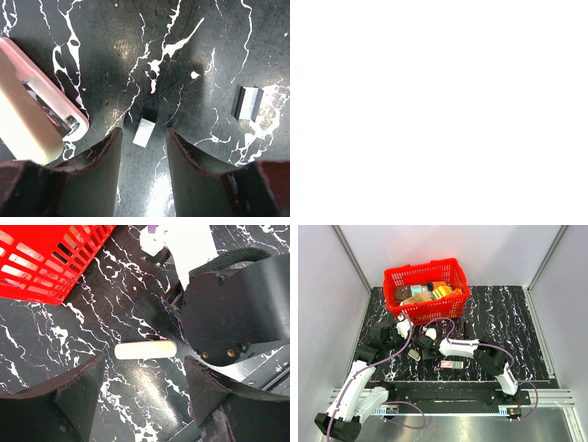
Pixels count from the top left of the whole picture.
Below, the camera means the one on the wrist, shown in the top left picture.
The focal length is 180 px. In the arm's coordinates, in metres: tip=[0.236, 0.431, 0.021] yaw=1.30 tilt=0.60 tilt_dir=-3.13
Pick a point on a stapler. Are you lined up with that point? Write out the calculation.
Stapler: at (31, 122)
Spot straight below the gripper: (145, 133)
Gap right in the picture ≈ -0.065 m
Gap up in the picture ≈ 0.022 m
Picture right, in the arm's axes = (cos(yaw), sin(yaw)) = (cos(1.30), sin(1.30)) = (0.267, 0.964)
Picture up, in the arm's axes = (-sin(yaw), cos(yaw)) = (-0.964, 0.267)
Move = gap right · picture right + gap up · picture up = -0.065 · (0.267, 0.964) + 0.022 · (-0.964, 0.267) = (-0.039, -0.057) m
New position = tip + move = (0.236, 0.431) + (-0.039, -0.057) = (0.197, 0.374) m
Distance to move = √((-0.039)² + (-0.057)²) = 0.069 m
Lined up (within 0.02 m)? 0.069 ≥ 0.02, so no
